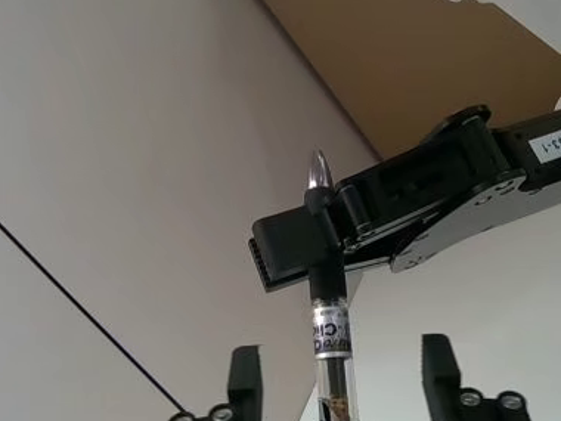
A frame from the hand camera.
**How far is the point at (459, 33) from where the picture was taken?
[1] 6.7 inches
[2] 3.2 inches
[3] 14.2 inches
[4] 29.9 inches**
[4]

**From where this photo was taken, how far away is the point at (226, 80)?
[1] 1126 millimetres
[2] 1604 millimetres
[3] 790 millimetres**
[3]

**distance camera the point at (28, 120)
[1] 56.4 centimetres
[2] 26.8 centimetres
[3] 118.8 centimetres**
[1]

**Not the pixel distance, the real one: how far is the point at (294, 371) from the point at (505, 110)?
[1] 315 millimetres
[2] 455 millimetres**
[2]

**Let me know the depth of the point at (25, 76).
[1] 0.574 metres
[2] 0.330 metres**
[1]

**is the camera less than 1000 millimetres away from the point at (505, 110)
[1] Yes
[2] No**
[1]

